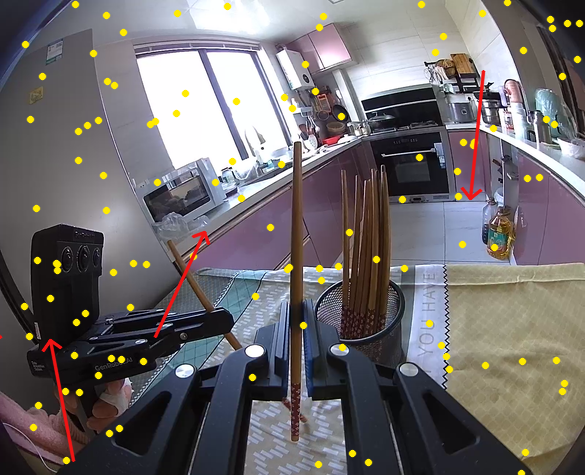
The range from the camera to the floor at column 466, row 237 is 135 cm.
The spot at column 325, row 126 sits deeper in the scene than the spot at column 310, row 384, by 231 cm.
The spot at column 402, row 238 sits 168 cm from the camera.
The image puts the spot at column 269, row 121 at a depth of 203 cm.
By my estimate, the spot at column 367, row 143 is 203 cm from the camera.
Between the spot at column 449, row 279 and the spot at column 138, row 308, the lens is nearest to the spot at column 449, row 279.
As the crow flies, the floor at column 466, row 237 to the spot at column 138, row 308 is 198 cm.
